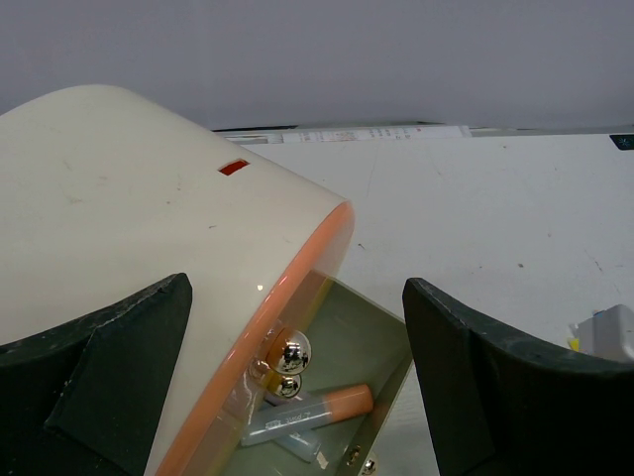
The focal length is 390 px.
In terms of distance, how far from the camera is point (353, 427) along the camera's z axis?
350 millimetres

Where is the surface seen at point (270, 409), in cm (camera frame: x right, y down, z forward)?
(-3.3, 14.3, 33.2)

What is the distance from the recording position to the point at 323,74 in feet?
1.638

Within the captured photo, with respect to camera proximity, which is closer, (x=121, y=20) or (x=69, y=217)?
(x=69, y=217)

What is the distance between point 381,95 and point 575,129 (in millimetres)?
375

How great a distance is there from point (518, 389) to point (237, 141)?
51.1 centimetres

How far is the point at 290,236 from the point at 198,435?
8.6 cm

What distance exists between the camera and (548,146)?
1.979 feet

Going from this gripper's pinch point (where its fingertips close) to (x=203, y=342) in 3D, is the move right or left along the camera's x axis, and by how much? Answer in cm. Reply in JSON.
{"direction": "left", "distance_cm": 3.4}

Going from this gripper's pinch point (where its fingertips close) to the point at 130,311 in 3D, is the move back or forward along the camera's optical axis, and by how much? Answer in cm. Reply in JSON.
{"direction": "back", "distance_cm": 4.6}

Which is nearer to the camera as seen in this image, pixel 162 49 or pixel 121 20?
pixel 121 20

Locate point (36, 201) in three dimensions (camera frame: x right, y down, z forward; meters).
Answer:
(-0.118, -0.017, 0.166)

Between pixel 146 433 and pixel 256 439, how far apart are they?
0.787 ft

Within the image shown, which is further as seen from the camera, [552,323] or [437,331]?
[552,323]

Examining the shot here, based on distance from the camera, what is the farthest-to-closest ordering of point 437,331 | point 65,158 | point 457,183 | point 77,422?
1. point 457,183
2. point 65,158
3. point 437,331
4. point 77,422

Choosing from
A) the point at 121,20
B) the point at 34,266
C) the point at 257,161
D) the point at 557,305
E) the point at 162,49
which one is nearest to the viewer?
the point at 34,266

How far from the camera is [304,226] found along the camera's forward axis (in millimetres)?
178

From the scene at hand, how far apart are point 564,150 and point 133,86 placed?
2.058 ft

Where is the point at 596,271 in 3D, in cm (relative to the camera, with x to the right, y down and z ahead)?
(37.0, 3.8, 49.5)

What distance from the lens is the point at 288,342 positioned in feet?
0.614

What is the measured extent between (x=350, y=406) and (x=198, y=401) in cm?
22.8

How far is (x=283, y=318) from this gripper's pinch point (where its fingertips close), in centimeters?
3.6

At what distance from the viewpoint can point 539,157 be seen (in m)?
0.587

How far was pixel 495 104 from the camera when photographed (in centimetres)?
59.4

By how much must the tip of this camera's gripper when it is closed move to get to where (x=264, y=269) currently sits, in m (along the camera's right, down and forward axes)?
(-0.013, -0.005, 0.011)

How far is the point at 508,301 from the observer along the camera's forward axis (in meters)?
0.456

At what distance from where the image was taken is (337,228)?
194mm
